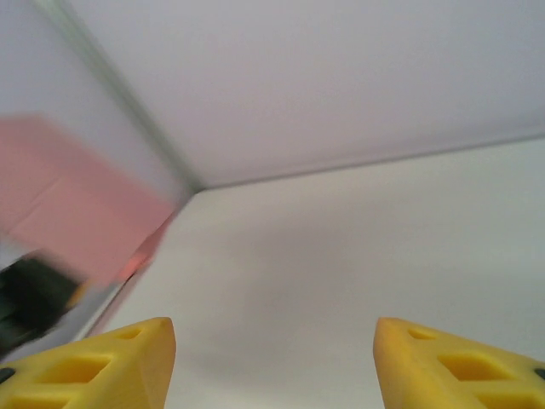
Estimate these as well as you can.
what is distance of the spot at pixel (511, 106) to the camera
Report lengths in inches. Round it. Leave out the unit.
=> 20
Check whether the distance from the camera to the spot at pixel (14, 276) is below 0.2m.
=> Nope
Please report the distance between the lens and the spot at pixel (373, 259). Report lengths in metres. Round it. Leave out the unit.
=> 0.45
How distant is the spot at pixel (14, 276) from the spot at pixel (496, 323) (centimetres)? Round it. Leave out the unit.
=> 44
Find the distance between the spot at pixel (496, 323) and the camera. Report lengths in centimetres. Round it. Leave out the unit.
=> 32
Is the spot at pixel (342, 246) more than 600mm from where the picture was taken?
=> Nope
